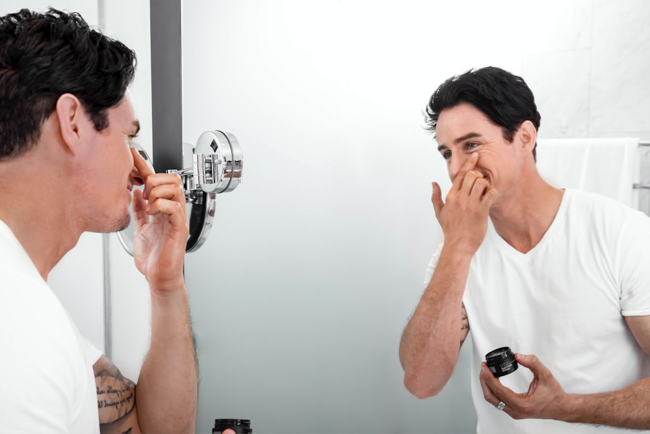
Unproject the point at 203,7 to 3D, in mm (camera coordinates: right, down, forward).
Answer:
(-307, -530, 1349)

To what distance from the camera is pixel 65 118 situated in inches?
24.1

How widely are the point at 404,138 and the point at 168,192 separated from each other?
2.52ft

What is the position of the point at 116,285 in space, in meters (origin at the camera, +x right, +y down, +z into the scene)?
(-0.44, 0.15, 1.13)

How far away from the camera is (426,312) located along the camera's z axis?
105cm

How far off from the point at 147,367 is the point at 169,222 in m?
0.24

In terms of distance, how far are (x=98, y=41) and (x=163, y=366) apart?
1.63 ft

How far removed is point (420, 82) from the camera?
4.61 feet

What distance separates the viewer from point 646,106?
1364 mm

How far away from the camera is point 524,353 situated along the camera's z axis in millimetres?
1082

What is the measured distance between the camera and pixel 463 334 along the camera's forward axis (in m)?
1.14

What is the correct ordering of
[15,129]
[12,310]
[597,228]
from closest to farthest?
[12,310]
[15,129]
[597,228]

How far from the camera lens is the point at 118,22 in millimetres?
1075

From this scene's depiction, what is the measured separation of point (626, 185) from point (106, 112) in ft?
3.84

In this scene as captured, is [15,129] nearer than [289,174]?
Yes

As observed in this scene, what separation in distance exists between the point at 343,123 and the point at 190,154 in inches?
20.9

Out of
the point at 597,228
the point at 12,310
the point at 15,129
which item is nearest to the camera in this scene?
the point at 12,310

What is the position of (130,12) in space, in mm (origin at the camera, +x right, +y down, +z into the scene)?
(-388, -408, 1061)

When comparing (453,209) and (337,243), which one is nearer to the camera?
(453,209)

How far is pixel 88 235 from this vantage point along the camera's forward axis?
111cm

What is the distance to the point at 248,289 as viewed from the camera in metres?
1.42

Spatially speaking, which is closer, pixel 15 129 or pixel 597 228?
pixel 15 129

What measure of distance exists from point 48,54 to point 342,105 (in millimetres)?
874
